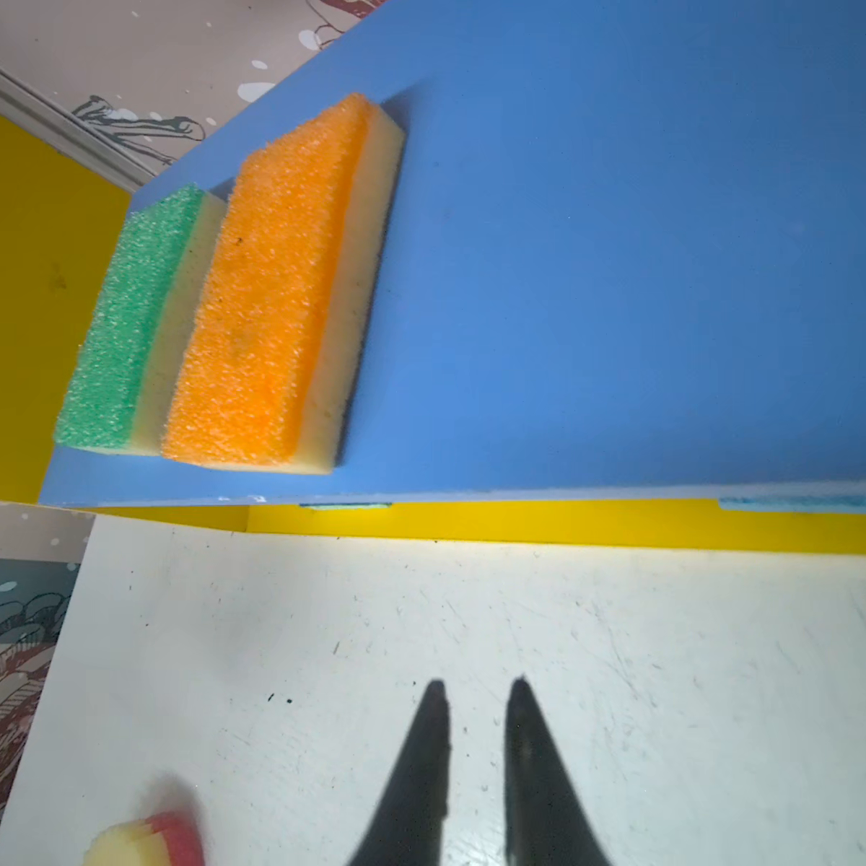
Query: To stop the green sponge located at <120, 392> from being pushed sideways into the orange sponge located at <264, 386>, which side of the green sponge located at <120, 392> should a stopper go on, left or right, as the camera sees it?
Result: Right.
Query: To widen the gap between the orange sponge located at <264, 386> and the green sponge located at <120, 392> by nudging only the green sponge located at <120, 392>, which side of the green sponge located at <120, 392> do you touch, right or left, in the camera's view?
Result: Right.
